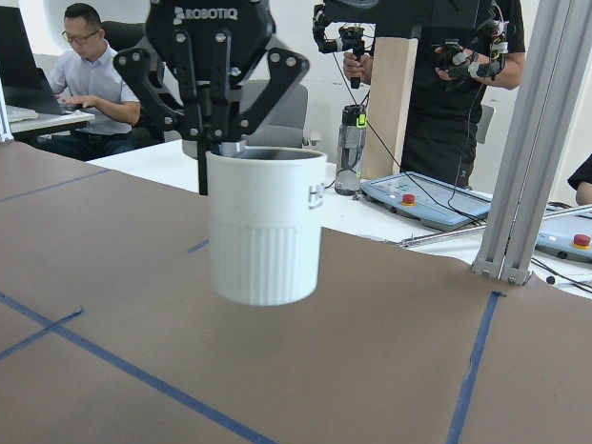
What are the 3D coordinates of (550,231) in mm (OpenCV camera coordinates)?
(539, 19, 933)

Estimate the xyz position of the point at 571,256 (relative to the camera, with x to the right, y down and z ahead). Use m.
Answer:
(0.544, 0.069, 0.869)

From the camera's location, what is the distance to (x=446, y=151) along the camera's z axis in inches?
57.11

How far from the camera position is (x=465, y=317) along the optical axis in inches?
20.37

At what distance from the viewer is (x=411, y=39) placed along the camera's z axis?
114.3 centimetres

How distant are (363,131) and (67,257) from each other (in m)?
0.76

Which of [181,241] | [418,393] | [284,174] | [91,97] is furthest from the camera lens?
[91,97]

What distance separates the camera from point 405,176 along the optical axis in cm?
123.6

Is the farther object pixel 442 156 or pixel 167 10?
pixel 442 156

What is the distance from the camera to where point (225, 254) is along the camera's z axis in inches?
11.88

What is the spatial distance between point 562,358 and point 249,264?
36.8cm

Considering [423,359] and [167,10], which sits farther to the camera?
[423,359]

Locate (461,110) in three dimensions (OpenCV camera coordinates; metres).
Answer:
(0.537, -0.363, 1.425)

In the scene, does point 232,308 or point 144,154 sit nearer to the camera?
point 232,308

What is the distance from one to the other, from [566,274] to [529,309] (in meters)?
0.36

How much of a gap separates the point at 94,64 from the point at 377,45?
5.552 feet

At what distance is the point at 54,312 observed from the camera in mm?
495

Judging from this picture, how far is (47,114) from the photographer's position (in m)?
1.88

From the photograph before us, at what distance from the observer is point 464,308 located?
533 millimetres

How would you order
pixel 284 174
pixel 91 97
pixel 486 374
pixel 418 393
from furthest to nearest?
1. pixel 91 97
2. pixel 486 374
3. pixel 418 393
4. pixel 284 174

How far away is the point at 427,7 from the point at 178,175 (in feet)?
2.57

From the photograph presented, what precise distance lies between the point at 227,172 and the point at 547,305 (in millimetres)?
463

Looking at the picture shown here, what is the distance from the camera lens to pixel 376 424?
14.63 inches
